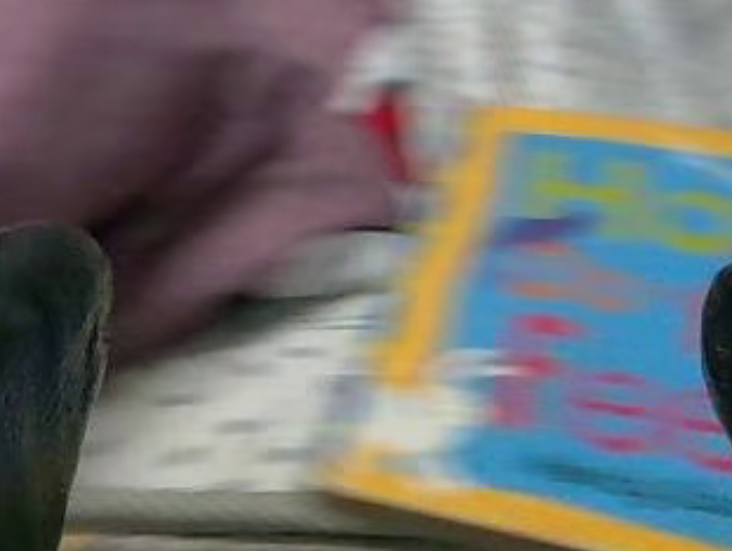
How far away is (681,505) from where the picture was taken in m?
0.228

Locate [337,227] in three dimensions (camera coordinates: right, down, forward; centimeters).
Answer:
(-0.9, -1.6, 30.3)

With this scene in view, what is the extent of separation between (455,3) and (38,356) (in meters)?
0.390

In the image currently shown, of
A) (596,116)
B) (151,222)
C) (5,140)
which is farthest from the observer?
(596,116)

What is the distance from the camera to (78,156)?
0.246 metres

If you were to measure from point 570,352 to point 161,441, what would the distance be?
0.378 feet

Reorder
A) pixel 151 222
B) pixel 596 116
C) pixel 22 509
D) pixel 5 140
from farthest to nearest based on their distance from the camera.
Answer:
pixel 596 116 > pixel 151 222 > pixel 5 140 > pixel 22 509

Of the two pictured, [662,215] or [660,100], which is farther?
[660,100]

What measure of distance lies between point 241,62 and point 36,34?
0.230ft

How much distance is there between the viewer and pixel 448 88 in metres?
0.385

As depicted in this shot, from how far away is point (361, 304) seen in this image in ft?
0.972

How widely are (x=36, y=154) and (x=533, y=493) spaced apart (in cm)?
14.8

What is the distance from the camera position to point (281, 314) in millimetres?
295

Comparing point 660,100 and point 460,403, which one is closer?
point 460,403

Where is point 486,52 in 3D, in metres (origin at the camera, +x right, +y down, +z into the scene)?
(0.051, -0.096, 0.405)

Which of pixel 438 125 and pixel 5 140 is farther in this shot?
pixel 438 125

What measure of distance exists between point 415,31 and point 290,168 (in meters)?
0.142

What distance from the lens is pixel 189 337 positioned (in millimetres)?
289

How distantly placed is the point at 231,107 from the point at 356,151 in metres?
0.053

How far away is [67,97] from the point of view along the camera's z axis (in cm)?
24.3

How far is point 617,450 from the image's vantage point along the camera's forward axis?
0.240m

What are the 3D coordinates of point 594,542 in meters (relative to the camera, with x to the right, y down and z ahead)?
(0.052, 0.061, 0.222)

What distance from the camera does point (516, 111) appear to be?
0.362 metres
